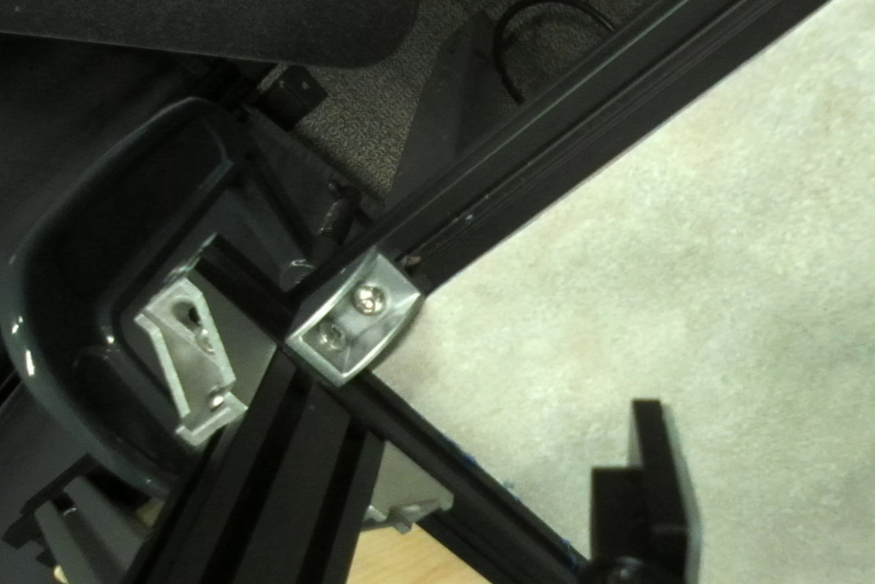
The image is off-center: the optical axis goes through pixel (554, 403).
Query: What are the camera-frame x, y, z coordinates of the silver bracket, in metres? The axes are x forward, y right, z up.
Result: 0.226, -0.055, 0.024
